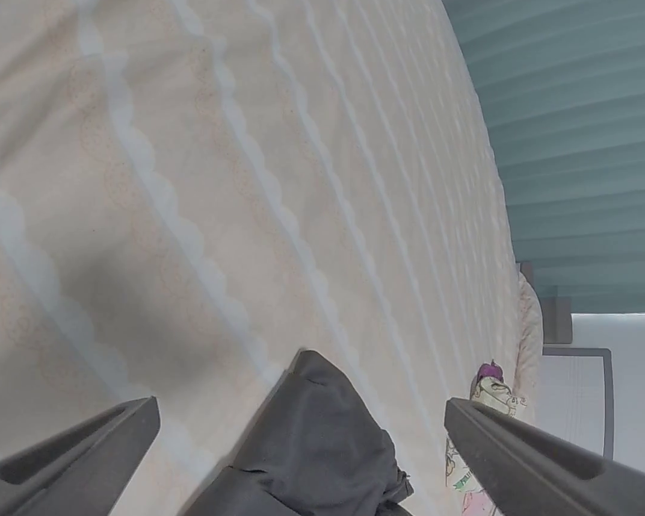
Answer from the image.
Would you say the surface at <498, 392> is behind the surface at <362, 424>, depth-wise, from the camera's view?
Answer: Yes
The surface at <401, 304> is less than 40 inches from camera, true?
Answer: Yes
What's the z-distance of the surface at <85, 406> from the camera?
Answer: 4.6 inches
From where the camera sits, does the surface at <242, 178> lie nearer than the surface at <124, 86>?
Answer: No
